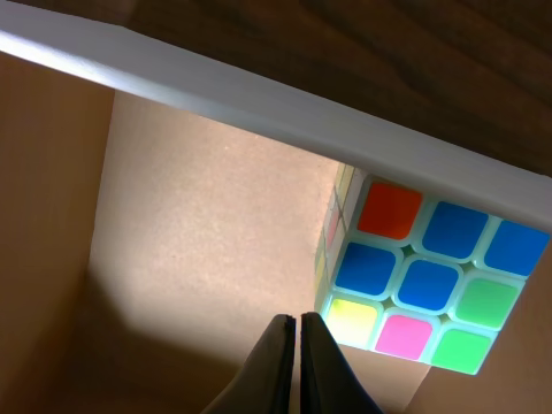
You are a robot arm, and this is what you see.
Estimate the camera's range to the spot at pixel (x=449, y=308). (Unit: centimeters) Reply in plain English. About 10.9 centimetres.
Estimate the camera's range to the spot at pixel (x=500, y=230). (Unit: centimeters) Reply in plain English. About 10.0 centimetres.
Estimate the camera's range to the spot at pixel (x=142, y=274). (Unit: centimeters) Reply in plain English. About 18.7 centimetres.
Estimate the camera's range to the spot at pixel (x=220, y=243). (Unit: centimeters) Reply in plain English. About 17.7 centimetres.
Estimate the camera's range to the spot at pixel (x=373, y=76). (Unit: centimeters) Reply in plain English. About 14.6 centimetres.
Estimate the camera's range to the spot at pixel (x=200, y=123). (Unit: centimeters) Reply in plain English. About 15.9 centimetres.
